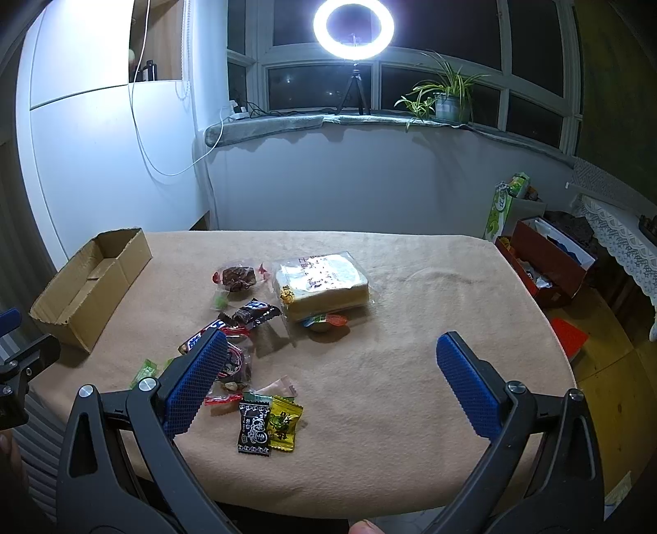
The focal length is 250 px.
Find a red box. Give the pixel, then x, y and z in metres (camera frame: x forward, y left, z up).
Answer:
(546, 267), at (0.572, -0.668, -0.023)

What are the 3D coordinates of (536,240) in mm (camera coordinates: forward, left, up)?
(599, -644, 62)

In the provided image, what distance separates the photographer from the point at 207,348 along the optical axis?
8.7 cm

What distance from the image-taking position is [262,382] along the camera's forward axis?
0.736 feet

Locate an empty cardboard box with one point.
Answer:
[88,283]

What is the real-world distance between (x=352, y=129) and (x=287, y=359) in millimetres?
715

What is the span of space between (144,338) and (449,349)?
1.119ft

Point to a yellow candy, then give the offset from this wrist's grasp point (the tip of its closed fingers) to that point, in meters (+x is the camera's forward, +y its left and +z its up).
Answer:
[283, 423], offset (0.052, 0.040, -0.102)

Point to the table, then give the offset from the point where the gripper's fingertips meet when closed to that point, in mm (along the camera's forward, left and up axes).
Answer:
(410, 369), offset (103, -81, -76)

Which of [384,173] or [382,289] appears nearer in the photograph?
[382,289]

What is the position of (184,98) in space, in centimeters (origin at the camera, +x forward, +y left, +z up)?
(61.5, 48.7, 54.0)

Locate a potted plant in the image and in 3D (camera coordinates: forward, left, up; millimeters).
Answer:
(445,98), at (664, -389, 545)

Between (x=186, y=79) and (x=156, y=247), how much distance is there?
633mm

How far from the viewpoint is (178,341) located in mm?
258

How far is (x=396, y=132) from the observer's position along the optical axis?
0.721 m

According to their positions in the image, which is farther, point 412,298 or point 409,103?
point 409,103

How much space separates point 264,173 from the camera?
820 millimetres

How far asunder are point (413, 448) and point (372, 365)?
9.8 cm

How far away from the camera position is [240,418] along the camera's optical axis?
189mm

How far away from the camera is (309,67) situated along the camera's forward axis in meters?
1.198

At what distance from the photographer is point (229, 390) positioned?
203mm

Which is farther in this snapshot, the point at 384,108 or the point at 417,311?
the point at 384,108

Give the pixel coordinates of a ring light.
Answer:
(352,27)
